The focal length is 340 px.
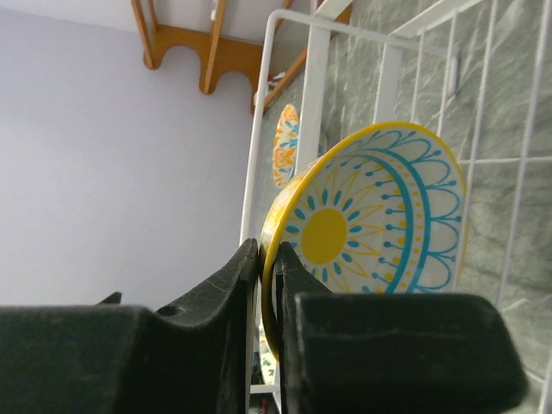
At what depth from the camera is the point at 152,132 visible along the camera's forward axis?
866mm

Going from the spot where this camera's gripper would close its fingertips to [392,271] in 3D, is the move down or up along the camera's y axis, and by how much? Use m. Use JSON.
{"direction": "down", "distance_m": 0.020}

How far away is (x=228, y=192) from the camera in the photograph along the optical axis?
0.920m

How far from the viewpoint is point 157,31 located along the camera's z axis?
807 mm

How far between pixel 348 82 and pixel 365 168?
282mm

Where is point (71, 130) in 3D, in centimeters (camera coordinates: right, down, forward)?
(-51.5, -18.0, 81.8)

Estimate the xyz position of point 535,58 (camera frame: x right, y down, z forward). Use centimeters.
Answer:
(14.1, -8.1, 18.7)

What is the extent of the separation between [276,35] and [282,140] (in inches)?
16.45

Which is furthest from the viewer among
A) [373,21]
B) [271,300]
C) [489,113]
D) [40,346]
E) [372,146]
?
[373,21]

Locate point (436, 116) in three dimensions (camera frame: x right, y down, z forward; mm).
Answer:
(119, -68, 261)

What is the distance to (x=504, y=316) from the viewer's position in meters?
0.192

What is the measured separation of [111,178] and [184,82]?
0.307 m

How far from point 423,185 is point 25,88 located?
3.122ft

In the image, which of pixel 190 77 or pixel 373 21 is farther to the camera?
pixel 190 77

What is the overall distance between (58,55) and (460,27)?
90.1 cm

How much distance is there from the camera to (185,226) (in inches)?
35.28

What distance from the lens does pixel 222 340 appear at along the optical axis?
0.066 m

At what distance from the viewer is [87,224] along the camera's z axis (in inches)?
32.91

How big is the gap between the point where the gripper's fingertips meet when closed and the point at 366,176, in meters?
0.062

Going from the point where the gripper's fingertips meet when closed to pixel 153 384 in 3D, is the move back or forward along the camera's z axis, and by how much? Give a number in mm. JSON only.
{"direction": "back", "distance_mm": 109}

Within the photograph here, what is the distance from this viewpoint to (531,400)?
0.029 m

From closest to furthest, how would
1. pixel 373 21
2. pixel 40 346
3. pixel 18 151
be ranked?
pixel 40 346 → pixel 373 21 → pixel 18 151

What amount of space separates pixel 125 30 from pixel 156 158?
0.324m

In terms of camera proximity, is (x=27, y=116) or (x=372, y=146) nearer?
(x=372, y=146)

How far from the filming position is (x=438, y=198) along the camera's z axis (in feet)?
0.586

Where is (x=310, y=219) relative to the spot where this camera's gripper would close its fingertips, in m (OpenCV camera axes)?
(0.017, -0.009, 0.026)

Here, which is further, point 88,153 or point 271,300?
point 88,153
